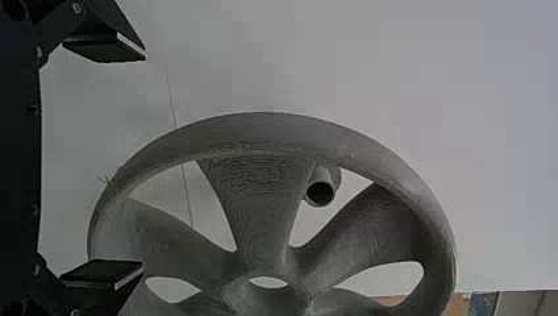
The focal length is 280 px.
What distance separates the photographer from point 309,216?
1.563ft

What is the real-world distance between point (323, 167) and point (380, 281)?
31.1 centimetres

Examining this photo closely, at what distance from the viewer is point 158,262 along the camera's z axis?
0.824ft

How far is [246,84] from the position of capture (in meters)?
0.40

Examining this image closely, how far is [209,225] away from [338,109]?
0.923ft

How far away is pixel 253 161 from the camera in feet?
0.61

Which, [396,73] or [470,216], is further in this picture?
[470,216]

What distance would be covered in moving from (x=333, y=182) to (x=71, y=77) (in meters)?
0.39

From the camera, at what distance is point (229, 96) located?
405 mm

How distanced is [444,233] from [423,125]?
28.3cm

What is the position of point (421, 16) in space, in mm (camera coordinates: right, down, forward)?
(188, -188, 370)

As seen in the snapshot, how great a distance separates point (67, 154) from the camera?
43.4 cm

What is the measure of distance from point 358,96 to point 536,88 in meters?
0.26

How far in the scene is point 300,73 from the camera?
0.39 meters

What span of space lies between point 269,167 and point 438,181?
0.38m

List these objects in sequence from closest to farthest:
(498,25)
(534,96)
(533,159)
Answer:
(498,25), (534,96), (533,159)

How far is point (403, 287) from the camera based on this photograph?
536 millimetres

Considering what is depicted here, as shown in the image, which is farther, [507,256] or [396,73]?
[507,256]

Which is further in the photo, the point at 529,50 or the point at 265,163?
the point at 529,50

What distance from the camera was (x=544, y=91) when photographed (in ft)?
1.33

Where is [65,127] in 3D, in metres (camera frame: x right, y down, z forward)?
(-0.317, -0.049, 0.418)

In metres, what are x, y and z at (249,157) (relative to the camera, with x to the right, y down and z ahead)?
(-0.019, -0.002, 0.184)

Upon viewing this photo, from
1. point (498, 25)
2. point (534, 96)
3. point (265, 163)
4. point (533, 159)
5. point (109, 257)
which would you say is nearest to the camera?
point (265, 163)
